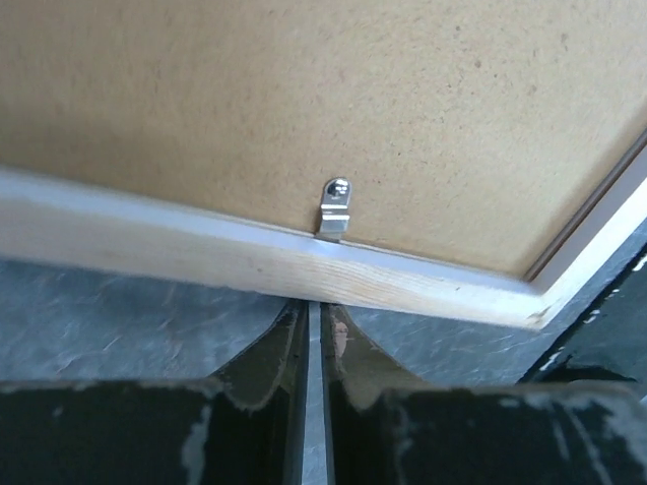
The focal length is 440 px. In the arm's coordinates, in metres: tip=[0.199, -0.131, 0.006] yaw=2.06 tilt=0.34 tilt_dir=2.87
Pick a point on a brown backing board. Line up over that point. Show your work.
Brown backing board: at (205, 103)
Spot straight below the gripper: (312, 295)
Offset right in the image ≈ -0.025 m
Offset up in the image ≈ 0.069 m
Image right, in the arm's axes = (cos(yaw), sin(yaw)) = (cos(2.06), sin(2.06)) = (-0.470, 0.883)
Image up, in the arm's axes = (-sin(yaw), cos(yaw)) = (-0.883, -0.470)
Move = offset right × image right + offset up × image up = -0.025 × (-0.470, 0.883) + 0.069 × (-0.883, -0.470) = (-0.049, -0.055) m
Goal = tip + move = (0.199, -0.131) + (-0.049, -0.055) = (0.150, -0.186) m
Length of the move = √((-0.049)² + (-0.055)²) = 0.074 m
Already lined up (within 0.02 m)? 0.074 ≥ 0.02, so no
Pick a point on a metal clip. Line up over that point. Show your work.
Metal clip: at (337, 190)
Spot straight below the gripper: (312, 295)
Offset right in the image ≈ 0.008 m
Offset up in the image ≈ 0.039 m
Image right, in the arm's axes = (cos(yaw), sin(yaw)) = (cos(2.06), sin(2.06)) = (-0.470, 0.883)
Image up, in the arm's axes = (-sin(yaw), cos(yaw)) = (-0.883, -0.470)
Move = offset right × image right + offset up × image up = 0.008 × (-0.470, 0.883) + 0.039 × (-0.883, -0.470) = (-0.038, -0.011) m
Goal = tip + move = (0.199, -0.131) + (-0.038, -0.011) = (0.161, -0.142) m
Length of the move = √((-0.038)² + (-0.011)²) = 0.040 m
Already lined up (within 0.02 m)? 0.040 ≥ 0.02, so no
